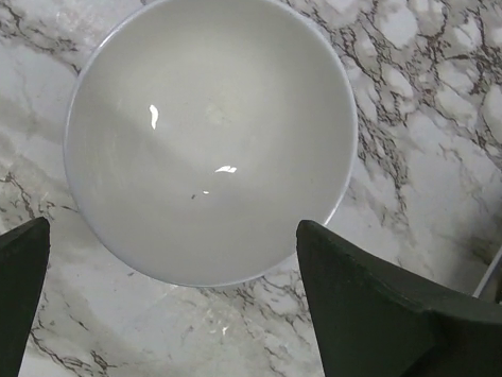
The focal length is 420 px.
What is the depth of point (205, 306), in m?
0.245
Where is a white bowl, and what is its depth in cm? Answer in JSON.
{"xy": [209, 130], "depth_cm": 22.8}
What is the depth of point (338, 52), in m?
0.232
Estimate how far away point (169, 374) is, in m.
0.248
